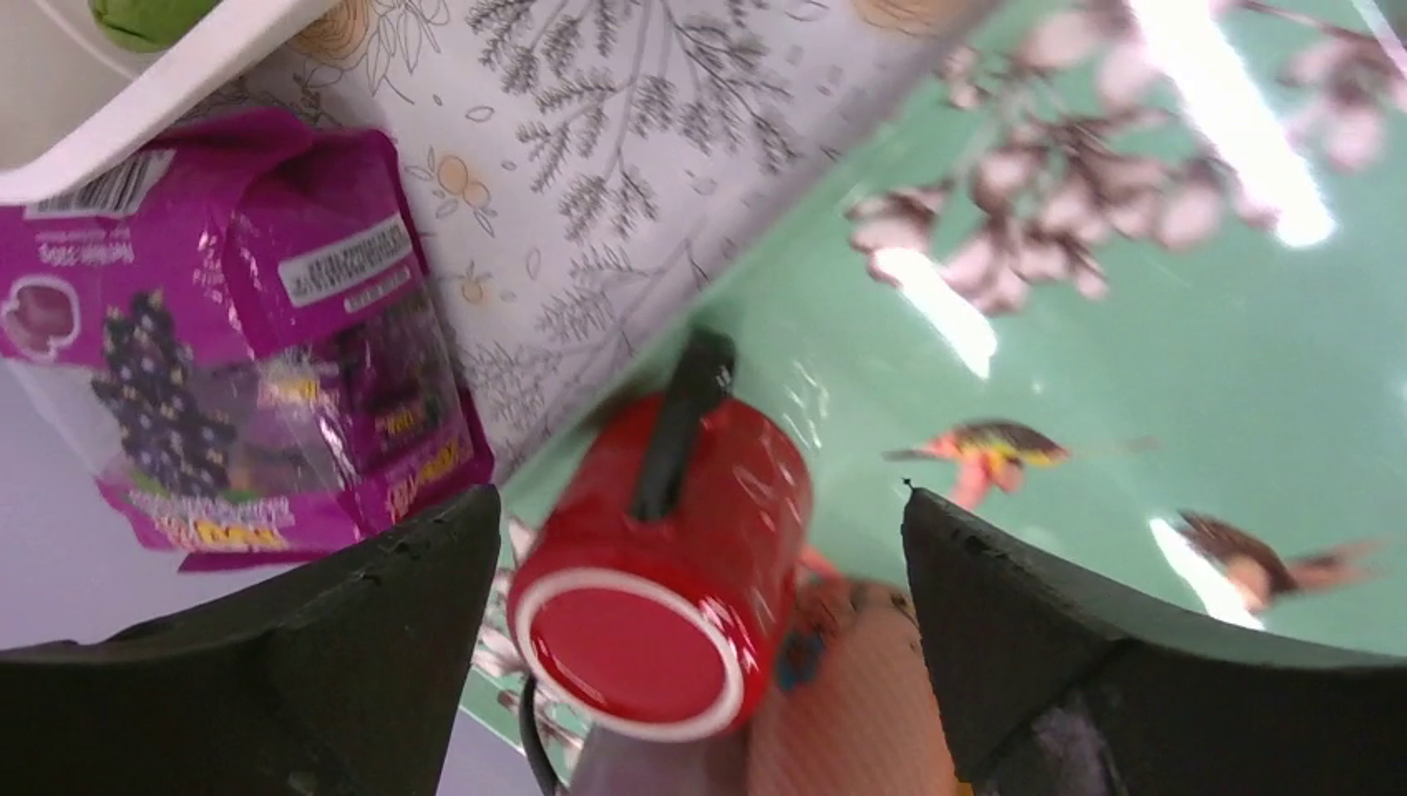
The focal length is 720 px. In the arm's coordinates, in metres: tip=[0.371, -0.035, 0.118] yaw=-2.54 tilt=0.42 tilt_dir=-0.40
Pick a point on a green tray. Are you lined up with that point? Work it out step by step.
Green tray: at (1233, 360)
Spot straight below the gripper: (773, 315)
Error right in the image: about 0.138 m
Error up in the image: about -0.001 m
Image right, in the arm's axes = (cos(yaw), sin(yaw)) = (cos(-2.54), sin(-2.54)) = (-0.824, -0.566)
Image up, in the arm's axes = (-sin(yaw), cos(yaw)) = (0.566, -0.824)
Move = error right * image right + error up * image up = 0.138 * (-0.824, -0.566) + (-0.001) * (0.566, -0.824) = (-0.114, -0.077) m
New position = tip + move = (0.371, -0.035) + (-0.114, -0.077) = (0.257, -0.112) m
Distance to move = sqrt((-0.114)^2 + (-0.077)^2) = 0.138 m
Lined up (within 0.02 m)? 0.138 >= 0.02, so no
